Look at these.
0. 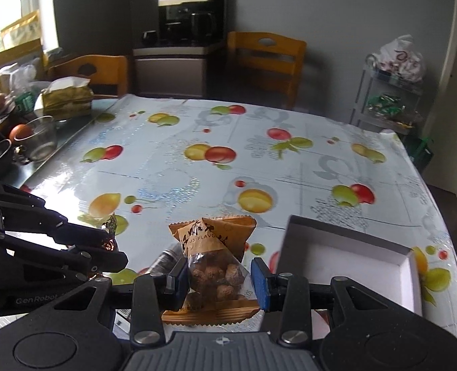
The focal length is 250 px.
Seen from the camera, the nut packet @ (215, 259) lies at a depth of 5.3 in.
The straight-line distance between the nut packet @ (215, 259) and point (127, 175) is 14.0 in.
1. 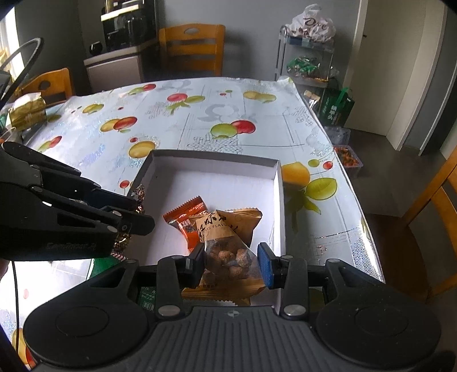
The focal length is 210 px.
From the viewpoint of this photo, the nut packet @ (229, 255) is 5.3 in away.
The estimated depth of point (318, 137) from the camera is 14.5 in.
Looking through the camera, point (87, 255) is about 3.8 in away.
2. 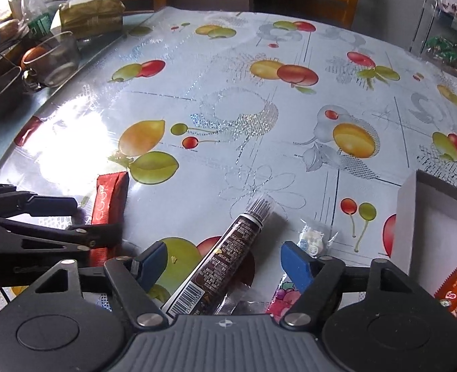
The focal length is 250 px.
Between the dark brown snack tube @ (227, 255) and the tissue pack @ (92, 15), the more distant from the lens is the tissue pack.
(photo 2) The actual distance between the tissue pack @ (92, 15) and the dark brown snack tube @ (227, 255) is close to 22.6 in.
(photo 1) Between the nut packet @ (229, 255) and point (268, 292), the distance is 3.5 in.
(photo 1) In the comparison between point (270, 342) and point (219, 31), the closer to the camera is point (270, 342).
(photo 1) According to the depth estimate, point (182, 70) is 48.0 in from the camera.
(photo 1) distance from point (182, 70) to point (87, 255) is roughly 57.0 in
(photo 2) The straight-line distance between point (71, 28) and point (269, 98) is 18.4 in.
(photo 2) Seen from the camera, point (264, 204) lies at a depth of 8.0 in.
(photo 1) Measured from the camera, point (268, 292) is 7.5 in away.
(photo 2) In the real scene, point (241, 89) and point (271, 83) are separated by 1.8 in, point to point.
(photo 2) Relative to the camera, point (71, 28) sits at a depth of 15.2 in.
